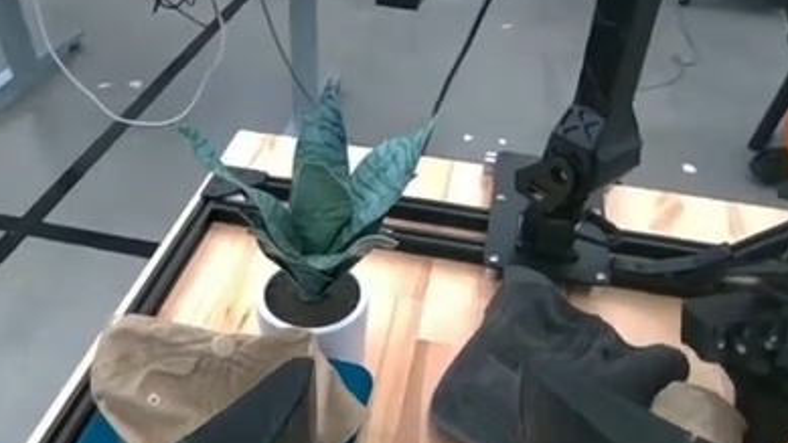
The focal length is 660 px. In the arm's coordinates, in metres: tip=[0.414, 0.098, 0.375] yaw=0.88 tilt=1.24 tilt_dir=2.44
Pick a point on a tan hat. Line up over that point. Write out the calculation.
Tan hat: at (175, 371)
Where the gripper would land: below the image
Gap right in the image ≈ -0.133 m
Gap up in the image ≈ 0.236 m
Image right, in the arm's axes = (cos(yaw), sin(yaw)) = (cos(0.88), sin(0.88)) = (0.637, 0.771)
Image up, in the arm's axes = (-sin(yaw), cos(yaw)) = (-0.771, 0.637)
Move = gap right · image right + gap up · image up = -0.133 · (0.637, 0.771) + 0.236 · (-0.771, 0.637) = (-0.267, 0.048) m
Goal = tip + move = (0.414, 0.098) + (-0.267, 0.048) = (0.147, 0.146) m
Distance to move = √((-0.267)² + 0.048²) = 0.271 m
Lined up before moving (within 0.02 m)? 0.271 ≥ 0.02, so no
